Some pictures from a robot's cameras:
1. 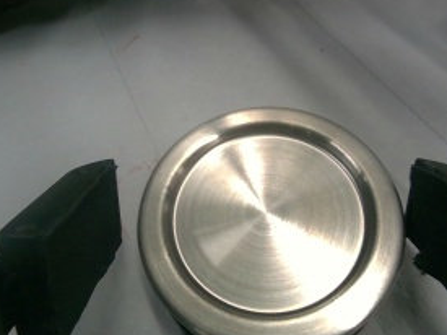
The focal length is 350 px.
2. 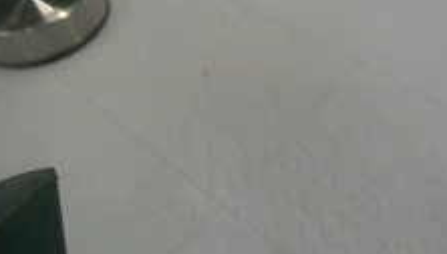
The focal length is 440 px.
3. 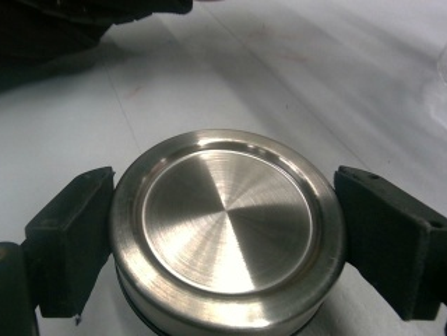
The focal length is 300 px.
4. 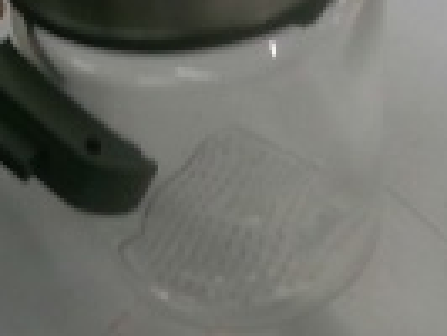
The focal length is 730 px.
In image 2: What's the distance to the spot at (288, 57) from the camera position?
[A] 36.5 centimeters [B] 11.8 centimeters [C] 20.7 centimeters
[C] 20.7 centimeters
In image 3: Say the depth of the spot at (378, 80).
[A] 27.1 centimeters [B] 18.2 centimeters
[B] 18.2 centimeters
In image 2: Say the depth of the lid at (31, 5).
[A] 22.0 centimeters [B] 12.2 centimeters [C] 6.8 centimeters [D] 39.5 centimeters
[A] 22.0 centimeters
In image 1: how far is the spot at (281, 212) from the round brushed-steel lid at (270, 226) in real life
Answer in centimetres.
0.5 centimeters
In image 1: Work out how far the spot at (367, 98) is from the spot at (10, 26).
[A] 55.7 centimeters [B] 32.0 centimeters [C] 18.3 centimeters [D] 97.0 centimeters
[C] 18.3 centimeters
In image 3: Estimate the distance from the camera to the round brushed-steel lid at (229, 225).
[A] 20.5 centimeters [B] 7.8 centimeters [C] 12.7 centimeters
[B] 7.8 centimeters
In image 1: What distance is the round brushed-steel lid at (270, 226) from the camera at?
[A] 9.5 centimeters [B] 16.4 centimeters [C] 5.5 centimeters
[A] 9.5 centimeters
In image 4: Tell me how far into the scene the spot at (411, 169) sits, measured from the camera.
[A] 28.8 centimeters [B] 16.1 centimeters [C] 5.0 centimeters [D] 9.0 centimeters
[A] 28.8 centimeters
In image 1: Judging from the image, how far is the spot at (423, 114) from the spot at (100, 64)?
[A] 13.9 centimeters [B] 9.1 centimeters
[A] 13.9 centimeters
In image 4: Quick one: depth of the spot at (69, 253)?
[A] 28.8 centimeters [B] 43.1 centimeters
[A] 28.8 centimeters
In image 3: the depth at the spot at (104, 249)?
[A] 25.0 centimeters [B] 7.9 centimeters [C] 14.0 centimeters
[B] 7.9 centimeters
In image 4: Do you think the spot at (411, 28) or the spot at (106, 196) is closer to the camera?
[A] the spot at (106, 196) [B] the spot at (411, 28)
[A] the spot at (106, 196)
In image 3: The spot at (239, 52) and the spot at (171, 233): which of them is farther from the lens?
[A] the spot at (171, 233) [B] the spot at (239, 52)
[B] the spot at (239, 52)
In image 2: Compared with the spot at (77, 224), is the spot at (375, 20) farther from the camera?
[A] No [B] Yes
[B] Yes
